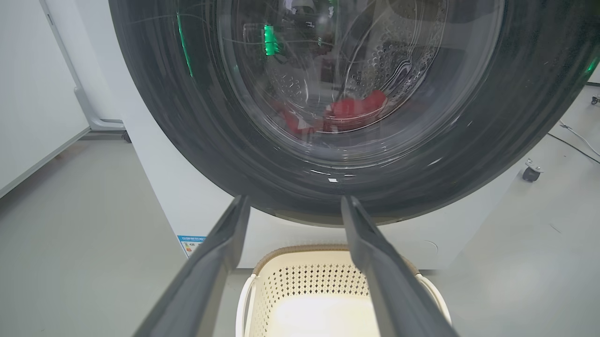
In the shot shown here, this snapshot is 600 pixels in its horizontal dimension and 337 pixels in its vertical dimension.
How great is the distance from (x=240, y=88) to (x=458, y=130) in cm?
27.4

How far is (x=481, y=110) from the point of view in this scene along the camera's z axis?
0.844 feet

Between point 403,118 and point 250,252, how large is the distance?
1.105 feet

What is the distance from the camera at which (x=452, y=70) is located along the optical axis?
274mm

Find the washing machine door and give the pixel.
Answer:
(187,141)

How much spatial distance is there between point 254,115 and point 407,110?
210 millimetres

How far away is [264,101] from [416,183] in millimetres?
229

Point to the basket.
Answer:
[304, 276]

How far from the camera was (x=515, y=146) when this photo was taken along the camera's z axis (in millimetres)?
253

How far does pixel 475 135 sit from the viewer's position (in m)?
0.265

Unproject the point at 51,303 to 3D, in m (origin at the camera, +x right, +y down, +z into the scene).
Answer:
(-0.403, 0.202, 0.343)

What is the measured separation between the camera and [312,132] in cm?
32.8

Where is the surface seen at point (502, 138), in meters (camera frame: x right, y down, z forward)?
(0.231, -0.046, 0.254)

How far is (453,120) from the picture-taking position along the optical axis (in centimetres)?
27.8

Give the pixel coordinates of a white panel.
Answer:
(38,94)

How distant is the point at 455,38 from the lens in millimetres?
260

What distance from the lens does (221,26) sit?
24.2 centimetres
